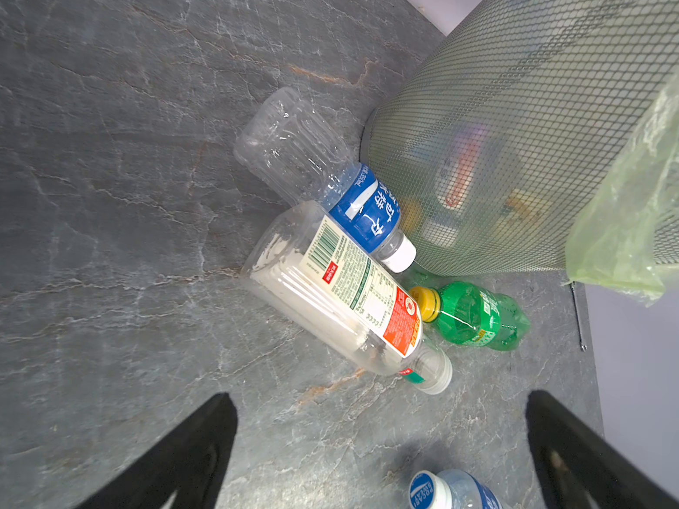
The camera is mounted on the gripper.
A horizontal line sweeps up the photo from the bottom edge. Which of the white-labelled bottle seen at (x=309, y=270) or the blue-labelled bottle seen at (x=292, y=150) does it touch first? The white-labelled bottle
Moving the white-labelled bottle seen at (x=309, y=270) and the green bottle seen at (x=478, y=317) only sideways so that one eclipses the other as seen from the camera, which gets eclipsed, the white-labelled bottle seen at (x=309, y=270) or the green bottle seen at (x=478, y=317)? The green bottle
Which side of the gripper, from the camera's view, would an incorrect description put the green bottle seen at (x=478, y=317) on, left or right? Left
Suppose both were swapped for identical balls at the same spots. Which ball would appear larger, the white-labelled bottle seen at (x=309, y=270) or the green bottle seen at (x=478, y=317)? The white-labelled bottle
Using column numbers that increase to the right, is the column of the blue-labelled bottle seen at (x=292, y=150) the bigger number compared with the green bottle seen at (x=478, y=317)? No
